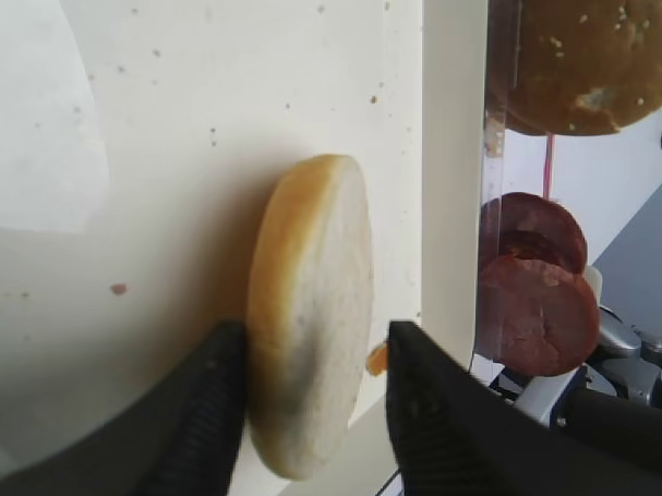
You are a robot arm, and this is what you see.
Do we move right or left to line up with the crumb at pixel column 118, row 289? I'm going with left.
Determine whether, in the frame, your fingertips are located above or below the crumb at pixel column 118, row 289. The fingertips appear below the crumb at pixel column 118, row 289 in the frame.
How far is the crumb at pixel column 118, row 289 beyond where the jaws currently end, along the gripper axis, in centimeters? About 1.4 centimeters, forward only.
